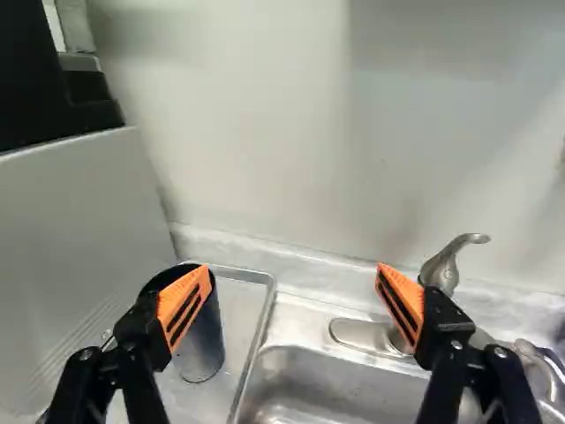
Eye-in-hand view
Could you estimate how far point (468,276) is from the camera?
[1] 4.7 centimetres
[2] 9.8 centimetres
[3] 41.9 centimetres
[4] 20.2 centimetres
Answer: 3
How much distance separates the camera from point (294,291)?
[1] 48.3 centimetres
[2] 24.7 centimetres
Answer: 1
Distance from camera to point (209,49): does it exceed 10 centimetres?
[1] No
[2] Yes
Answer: 2
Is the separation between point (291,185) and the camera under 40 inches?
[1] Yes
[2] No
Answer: 1
